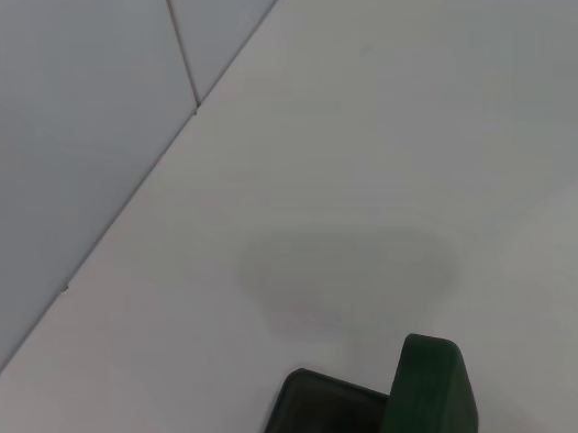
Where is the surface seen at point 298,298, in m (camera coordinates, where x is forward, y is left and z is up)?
(0.328, -0.005, -0.040)

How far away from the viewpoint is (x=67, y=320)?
0.33 m

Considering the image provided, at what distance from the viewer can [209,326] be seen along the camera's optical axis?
0.32 m

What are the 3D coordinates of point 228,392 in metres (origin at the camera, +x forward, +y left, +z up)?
(0.302, 0.028, -0.080)

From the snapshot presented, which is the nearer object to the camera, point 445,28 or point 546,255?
point 546,255

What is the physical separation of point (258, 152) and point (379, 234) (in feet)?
0.30

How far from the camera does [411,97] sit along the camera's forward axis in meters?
0.41

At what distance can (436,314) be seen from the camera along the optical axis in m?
0.32

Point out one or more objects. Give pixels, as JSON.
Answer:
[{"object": "case", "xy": [381, 426]}]

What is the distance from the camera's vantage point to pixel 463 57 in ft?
1.38

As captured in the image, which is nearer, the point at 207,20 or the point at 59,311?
the point at 59,311

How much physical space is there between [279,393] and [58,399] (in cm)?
10.3

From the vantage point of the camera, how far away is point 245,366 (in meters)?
0.31

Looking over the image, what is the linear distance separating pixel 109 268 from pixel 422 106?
7.98 inches

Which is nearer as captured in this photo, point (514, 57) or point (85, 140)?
point (85, 140)

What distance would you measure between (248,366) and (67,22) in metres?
0.17

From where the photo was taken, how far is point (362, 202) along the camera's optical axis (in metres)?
0.36

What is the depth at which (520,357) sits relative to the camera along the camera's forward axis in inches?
11.73
